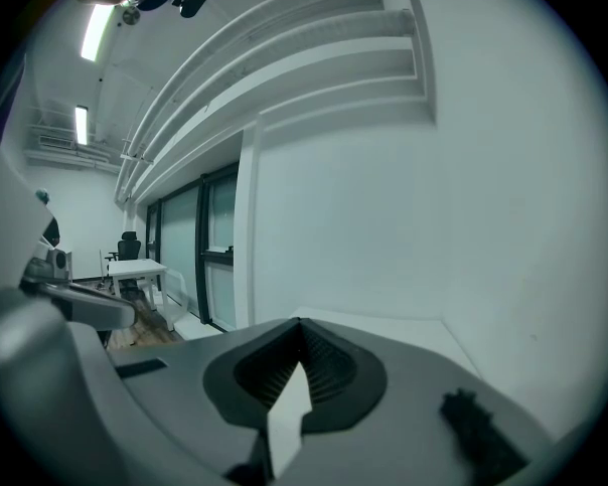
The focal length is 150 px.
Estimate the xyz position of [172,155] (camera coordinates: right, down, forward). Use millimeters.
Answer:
(-1518, -1018, 1277)

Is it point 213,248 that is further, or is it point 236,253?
point 213,248

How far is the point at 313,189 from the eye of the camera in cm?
68.1

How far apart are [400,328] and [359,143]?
30.39 inches

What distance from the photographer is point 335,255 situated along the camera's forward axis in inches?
25.13

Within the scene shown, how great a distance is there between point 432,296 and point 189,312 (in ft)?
8.139

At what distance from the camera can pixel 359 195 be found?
59.5 centimetres

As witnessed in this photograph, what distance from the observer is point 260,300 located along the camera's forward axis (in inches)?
31.99

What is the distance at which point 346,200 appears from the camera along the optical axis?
0.618 metres

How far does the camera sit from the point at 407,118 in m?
0.493

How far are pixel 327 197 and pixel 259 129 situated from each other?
664 millimetres

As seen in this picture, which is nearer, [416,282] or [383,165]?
[416,282]

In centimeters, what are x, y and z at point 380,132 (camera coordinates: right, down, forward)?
(34.0, -49.3, 54.9)

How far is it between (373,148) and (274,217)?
57.5 centimetres

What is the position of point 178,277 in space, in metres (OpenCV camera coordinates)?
(-1.842, 0.506, 1.828)

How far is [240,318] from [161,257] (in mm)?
2637

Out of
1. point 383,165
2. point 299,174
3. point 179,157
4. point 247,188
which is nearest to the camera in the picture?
point 383,165

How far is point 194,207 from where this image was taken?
161.4 centimetres

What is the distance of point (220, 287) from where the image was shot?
1.427 meters

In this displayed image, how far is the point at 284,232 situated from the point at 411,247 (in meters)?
0.562

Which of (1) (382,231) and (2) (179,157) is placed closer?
(1) (382,231)

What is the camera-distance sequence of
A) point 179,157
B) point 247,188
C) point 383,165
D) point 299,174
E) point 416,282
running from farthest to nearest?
1. point 179,157
2. point 247,188
3. point 299,174
4. point 383,165
5. point 416,282

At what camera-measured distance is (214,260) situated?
1360 mm
